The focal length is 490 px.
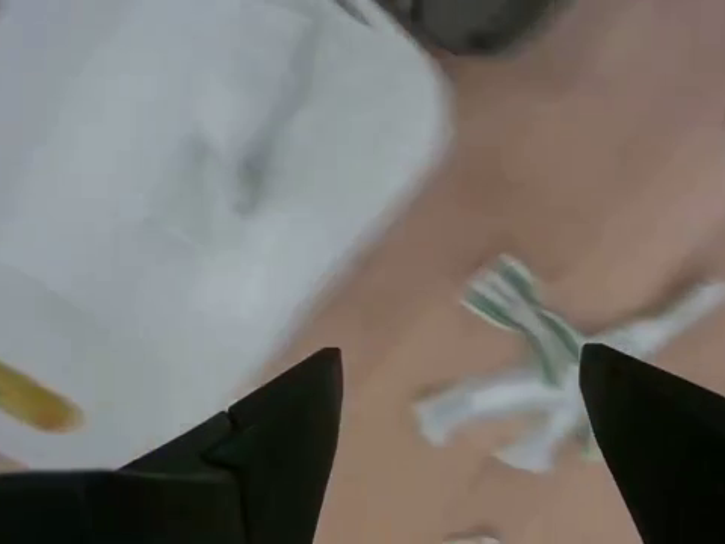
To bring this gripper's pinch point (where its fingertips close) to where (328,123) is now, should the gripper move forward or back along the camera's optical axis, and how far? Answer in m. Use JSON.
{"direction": "forward", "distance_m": 0.112}

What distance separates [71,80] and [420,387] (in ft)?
0.704

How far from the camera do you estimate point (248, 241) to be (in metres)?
0.239

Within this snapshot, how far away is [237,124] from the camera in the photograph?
22.1 centimetres

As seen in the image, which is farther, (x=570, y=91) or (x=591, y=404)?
(x=570, y=91)

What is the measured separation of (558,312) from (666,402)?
0.185 metres

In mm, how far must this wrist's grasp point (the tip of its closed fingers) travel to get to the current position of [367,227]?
135

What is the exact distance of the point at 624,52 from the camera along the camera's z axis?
205 mm

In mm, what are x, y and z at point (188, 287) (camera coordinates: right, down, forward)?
(-84, 8, 248)

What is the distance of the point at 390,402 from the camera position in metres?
0.268

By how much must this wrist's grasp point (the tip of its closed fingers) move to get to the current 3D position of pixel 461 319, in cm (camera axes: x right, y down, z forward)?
(3.0, 0.5, 14.2)

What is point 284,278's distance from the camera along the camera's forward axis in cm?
24.5

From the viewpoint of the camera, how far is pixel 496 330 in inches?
9.89

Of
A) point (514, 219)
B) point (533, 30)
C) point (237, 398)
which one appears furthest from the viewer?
point (237, 398)

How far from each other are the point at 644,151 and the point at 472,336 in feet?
0.404

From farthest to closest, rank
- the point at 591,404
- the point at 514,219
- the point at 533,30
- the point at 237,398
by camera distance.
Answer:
the point at 237,398, the point at 514,219, the point at 533,30, the point at 591,404

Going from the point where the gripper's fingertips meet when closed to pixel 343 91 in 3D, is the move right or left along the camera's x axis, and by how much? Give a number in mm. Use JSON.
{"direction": "left", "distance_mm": 29}

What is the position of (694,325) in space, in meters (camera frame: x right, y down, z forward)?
(0.181, 0.029, 0.247)

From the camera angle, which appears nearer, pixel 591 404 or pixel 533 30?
pixel 591 404

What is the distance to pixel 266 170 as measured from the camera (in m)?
0.227

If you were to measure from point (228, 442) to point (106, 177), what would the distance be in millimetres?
201

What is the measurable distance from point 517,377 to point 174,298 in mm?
182

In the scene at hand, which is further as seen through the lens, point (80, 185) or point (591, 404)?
point (80, 185)

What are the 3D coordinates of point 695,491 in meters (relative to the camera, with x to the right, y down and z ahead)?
(0.047, 0.031, 0.064)

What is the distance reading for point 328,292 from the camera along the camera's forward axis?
0.247 meters

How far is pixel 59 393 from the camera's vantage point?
213 millimetres

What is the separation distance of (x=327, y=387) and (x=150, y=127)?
17.7cm
